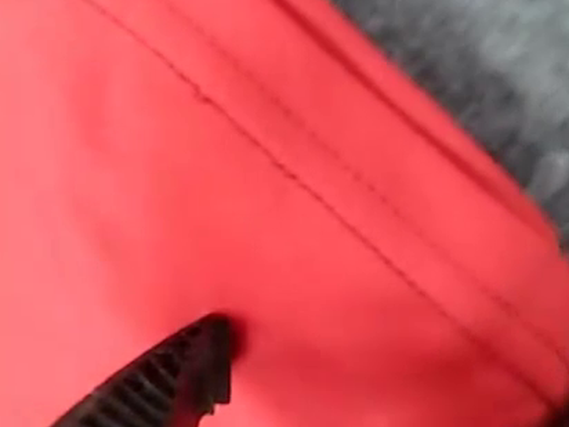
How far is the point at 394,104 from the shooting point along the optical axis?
4.15 inches

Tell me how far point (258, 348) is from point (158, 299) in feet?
0.076

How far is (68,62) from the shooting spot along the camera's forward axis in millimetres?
121

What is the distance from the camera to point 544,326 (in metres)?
0.105

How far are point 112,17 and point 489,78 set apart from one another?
67 mm

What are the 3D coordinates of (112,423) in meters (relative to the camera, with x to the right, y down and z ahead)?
(-0.027, 0.033, 0.095)

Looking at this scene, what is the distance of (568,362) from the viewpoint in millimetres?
106

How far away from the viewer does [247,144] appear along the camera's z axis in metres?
0.113

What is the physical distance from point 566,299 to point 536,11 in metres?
0.046

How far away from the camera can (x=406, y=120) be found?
0.346 feet

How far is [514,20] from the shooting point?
0.103 meters

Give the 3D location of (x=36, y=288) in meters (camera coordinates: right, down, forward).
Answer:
(-0.054, 0.016, 0.135)

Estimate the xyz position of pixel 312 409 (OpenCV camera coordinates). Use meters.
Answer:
(0.005, 0.037, 0.118)

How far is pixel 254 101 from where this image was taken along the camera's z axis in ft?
0.364

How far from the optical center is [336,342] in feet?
0.376

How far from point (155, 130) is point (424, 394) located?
69 mm

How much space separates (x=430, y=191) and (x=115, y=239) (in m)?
0.062

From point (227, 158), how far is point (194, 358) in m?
0.037
